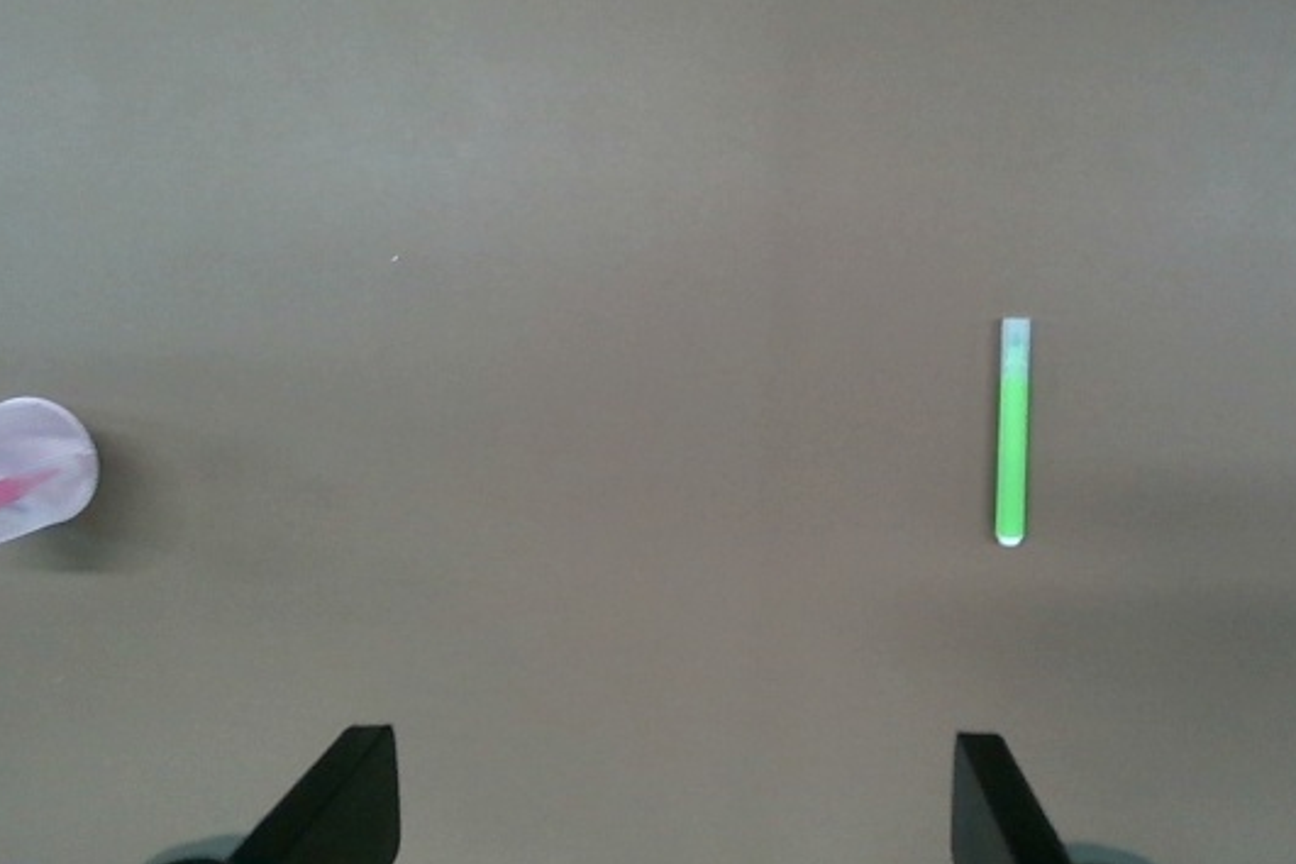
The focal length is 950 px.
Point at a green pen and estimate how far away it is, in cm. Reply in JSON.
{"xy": [1014, 433], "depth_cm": 54.5}
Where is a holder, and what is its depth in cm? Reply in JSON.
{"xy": [23, 477], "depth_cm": 52.7}
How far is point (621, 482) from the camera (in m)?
0.572
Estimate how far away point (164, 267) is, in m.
0.571
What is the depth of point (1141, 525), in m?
0.554
